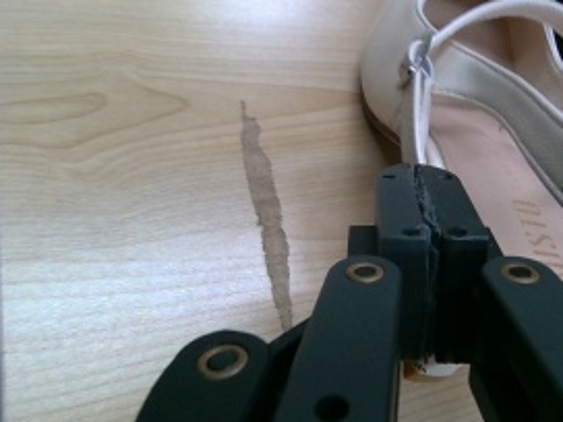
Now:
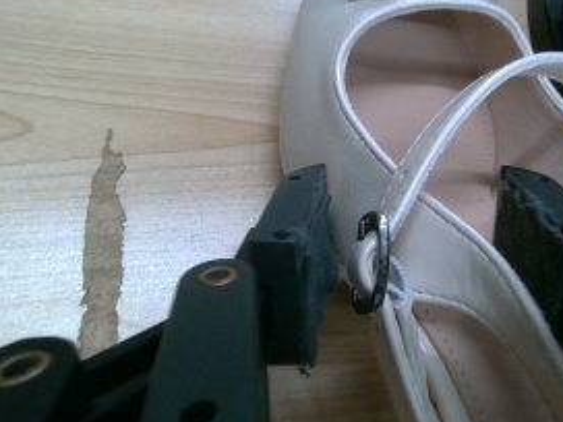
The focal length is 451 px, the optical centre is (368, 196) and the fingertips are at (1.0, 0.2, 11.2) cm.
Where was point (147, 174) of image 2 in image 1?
[277, 132]
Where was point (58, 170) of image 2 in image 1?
[216, 133]
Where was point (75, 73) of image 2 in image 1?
[208, 61]
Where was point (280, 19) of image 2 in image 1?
[347, 12]
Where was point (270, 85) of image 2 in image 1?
[348, 63]
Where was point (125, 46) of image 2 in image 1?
[236, 39]
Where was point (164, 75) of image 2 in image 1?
[269, 59]
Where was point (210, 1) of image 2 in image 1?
[287, 1]
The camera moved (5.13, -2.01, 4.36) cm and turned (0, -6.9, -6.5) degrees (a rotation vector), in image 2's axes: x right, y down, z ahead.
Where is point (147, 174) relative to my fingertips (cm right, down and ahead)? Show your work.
Same point in image 1: (277, 132)
Lens distortion: small
Without the rotation = (277, 132) rotated by (0, 6.9, 6.5) degrees = (340, 126)
Shift in x = 340 - 147 = 193 px
Pixels from centre = 340 - 368 = -28 px
Depth = (focal length · move right - pixels from centre · move ahead) / shift = (451 · 5.13 - (-28) · 4.36) / 193 = (2313.63 - (-122.08)) / 193 = 2435.71 / 193 = 12.6 cm
Right of the camera = (x - centre x) · depth / focal length = (147 - 368) · 12.6 / 451 = -6.2 cm
Down from the camera = (y - centre y) · depth / focal length = (174 - 196) · 12.6 / 451 = -0.6 cm
Offset = (right, down, depth) - fingertips = (-6.2, -0.6, 12.6) - (1.0, 0.2, 11.2) = (-7.2, -0.8, 1.4) cm
Is that point where the fingertips would close? no
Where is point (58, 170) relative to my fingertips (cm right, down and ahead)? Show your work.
Same point in image 1: (216, 133)
Lens distortion: small
Without the rotation = (216, 133) rotated by (0, 6.9, 6.5) degrees = (282, 122)
Shift in x = 282 - 58 = 224 px
Pixels from centre = 282 - 368 = -86 px
Depth = (focal length · move right - pixels from centre · move ahead) / shift = (451 · 5.13 - (-86) · 4.36) / 224 = (2313.63 - (-374.96)) / 224 = 2688.59 / 224 = 12.0 cm
Right of the camera = (x - centre x) · depth / focal length = (58 - 368) · 12.0 / 451 = -8.2 cm
Down from the camera = (y - centre y) · depth / focal length = (170 - 196) · 12.0 / 451 = -0.7 cm
Offset = (right, down, depth) - fingertips = (-8.2, -0.7, 12.0) - (1.0, 0.2, 11.2) = (-9.2, -0.9, 0.8) cm
Is that point where the fingertips would close? no
